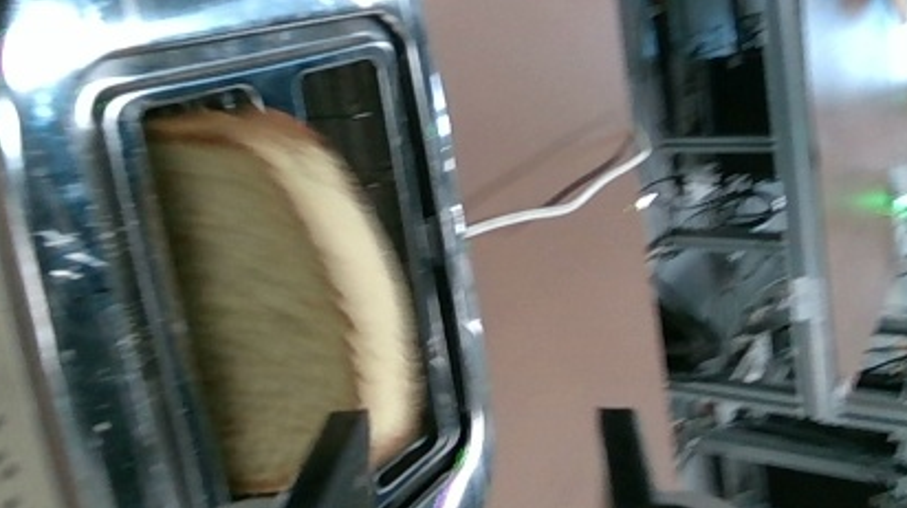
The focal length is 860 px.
- What's the end-effector-frame vertical offset between the gripper's line and the brown bread slice near (x=282, y=295)? No need to be exact. Spell it out.
- up fifteen millimetres
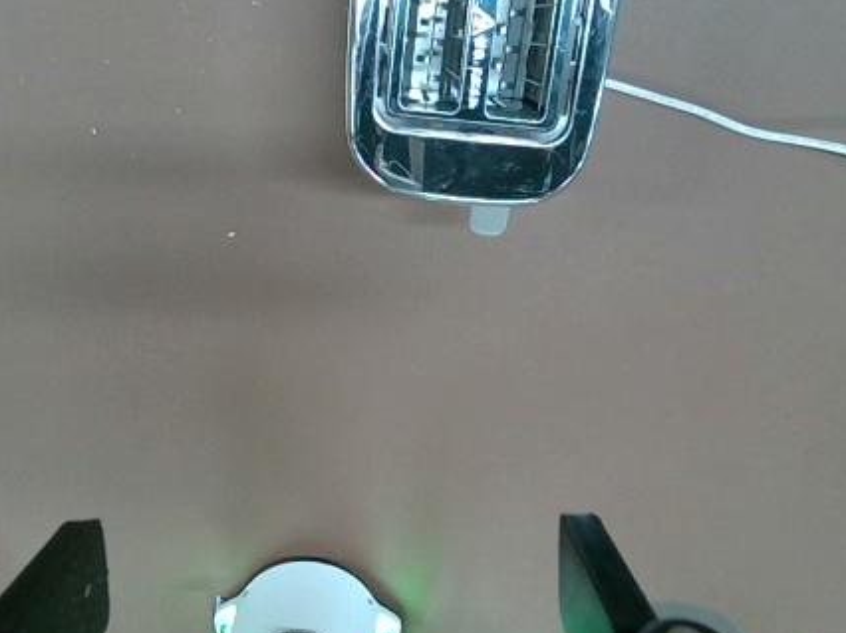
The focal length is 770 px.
- What's the end-effector-frame vertical offset between the gripper's line and the toaster? No need to be exact. Spell it out.
- up one hundred sixty-nine millimetres
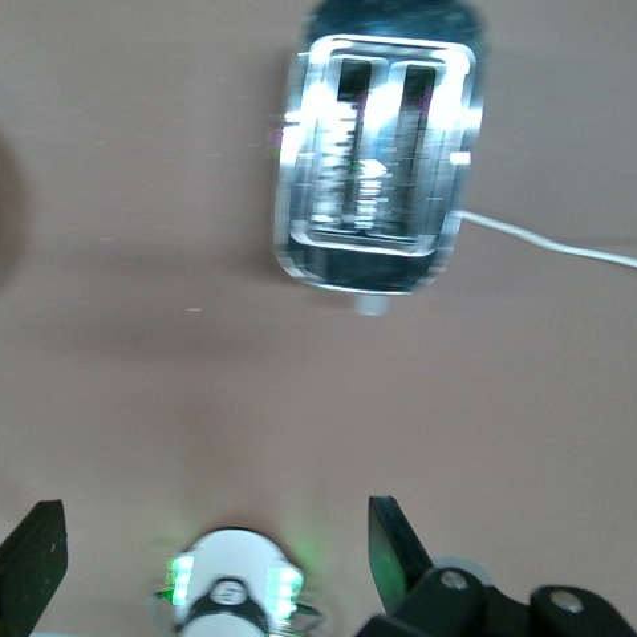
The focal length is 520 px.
- What's the end-effector-frame vertical offset between the gripper's line and the toaster? No need to be exact. Spell it out.
- up one hundred sixty-eight millimetres
